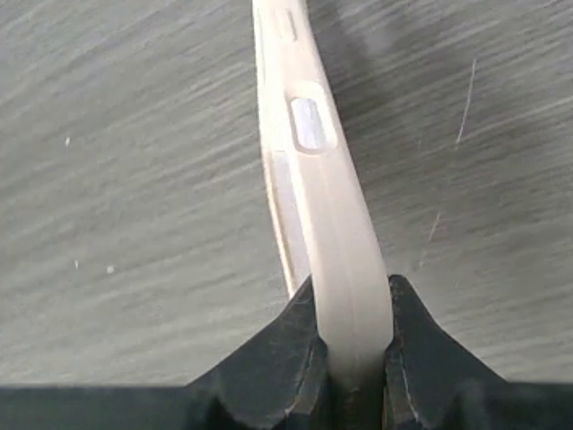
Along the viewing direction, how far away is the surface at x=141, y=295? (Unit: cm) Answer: Depth: 28.8 centimetres.
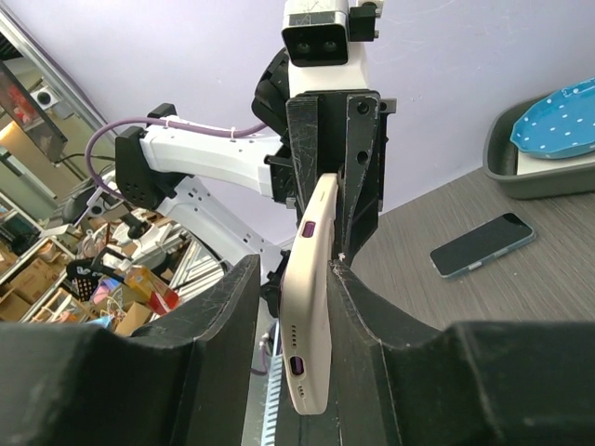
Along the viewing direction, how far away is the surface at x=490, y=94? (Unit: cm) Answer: Depth: 72.3 centimetres.
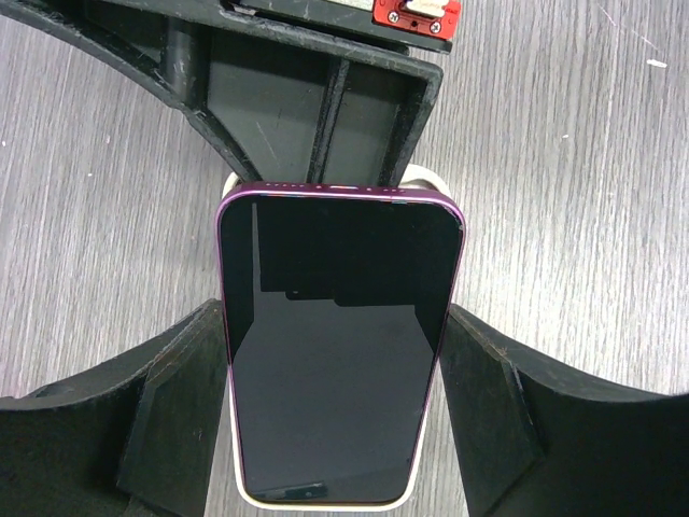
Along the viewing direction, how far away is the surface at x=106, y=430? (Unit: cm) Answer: Depth: 6.7 centimetres.
